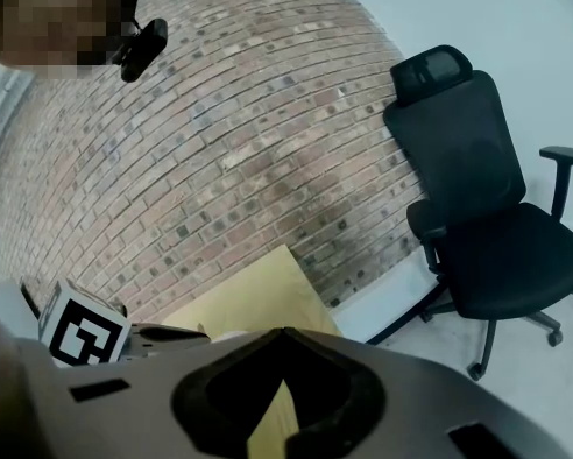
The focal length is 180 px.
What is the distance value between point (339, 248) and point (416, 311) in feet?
1.953

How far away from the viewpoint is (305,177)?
0.635m

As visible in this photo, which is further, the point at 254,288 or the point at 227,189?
the point at 227,189

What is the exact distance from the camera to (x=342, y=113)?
618mm

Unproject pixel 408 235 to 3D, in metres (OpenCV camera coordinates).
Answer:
(0.582, 0.025, 0.745)

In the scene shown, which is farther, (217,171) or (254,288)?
(217,171)

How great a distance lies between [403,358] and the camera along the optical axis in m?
0.058

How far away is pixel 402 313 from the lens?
74.1 cm

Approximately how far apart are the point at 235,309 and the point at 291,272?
155 millimetres

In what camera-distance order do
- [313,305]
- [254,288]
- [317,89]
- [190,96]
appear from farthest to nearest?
1. [317,89]
2. [190,96]
3. [254,288]
4. [313,305]

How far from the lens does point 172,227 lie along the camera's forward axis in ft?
1.916

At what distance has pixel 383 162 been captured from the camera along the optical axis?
26.46 inches

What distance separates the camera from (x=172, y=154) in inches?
21.44

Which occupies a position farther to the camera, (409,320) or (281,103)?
(409,320)

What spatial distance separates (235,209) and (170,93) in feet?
1.724

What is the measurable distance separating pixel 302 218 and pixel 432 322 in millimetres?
870

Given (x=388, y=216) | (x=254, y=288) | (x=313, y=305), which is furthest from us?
(x=388, y=216)

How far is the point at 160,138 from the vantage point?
0.525 metres

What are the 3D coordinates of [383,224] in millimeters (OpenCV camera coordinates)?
(425, -26, 715)

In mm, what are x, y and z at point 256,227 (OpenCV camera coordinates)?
(-108, -7, 635)

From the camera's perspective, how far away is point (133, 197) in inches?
21.19

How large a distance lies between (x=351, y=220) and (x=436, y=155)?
441mm

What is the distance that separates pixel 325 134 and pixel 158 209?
682mm
